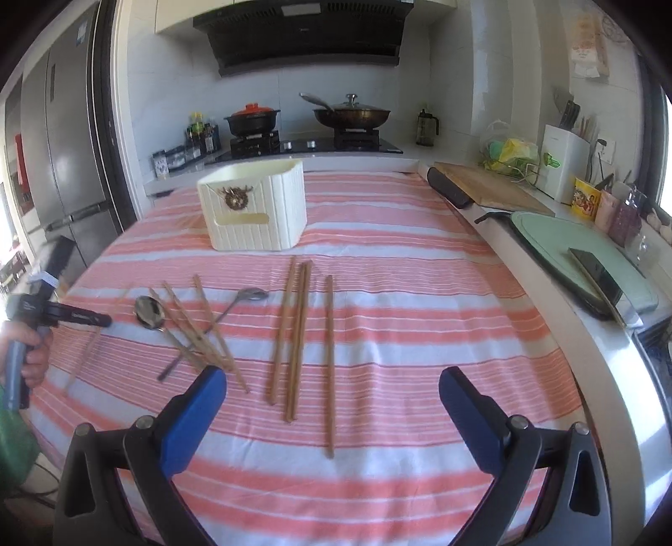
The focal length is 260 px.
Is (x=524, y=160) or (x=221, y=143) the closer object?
(x=524, y=160)

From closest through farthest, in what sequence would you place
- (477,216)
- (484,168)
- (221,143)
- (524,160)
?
(477,216) → (524,160) → (484,168) → (221,143)

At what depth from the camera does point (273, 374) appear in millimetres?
239

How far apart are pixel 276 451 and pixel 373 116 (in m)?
1.053

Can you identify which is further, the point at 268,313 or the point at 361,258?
the point at 361,258

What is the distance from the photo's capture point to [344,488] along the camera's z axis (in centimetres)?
15.2

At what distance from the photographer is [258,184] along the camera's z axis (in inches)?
13.31

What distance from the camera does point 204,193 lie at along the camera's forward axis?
0.355 metres

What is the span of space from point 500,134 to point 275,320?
96.7 cm

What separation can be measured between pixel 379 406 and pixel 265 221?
30.6cm

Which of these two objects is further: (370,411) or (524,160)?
(524,160)

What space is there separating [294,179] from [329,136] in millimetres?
1044

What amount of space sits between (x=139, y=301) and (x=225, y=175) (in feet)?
0.903

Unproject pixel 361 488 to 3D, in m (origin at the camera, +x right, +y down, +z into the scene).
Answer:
(0.022, 0.149, 0.151)

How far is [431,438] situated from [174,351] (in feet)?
0.927

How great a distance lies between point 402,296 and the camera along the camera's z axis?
319 mm

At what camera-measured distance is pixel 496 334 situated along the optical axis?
0.259m

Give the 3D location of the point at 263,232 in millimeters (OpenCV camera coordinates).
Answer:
(-107, -90, 391)

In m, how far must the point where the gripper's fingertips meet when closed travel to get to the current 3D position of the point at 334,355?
0.131

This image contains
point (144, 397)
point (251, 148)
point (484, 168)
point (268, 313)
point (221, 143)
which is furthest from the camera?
point (221, 143)

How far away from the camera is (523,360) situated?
0.225m

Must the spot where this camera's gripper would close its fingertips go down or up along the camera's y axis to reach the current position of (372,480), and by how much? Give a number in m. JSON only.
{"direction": "down", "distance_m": 0.108}

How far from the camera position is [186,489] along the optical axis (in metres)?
0.138

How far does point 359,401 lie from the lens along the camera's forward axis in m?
0.214

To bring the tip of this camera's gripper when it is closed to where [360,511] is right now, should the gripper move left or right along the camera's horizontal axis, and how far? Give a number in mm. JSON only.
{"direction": "right", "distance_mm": 20}

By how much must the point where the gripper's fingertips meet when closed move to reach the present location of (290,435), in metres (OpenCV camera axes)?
(-0.035, 0.084, 0.060)

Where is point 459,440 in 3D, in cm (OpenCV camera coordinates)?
(10.9, 12.9, 17.4)
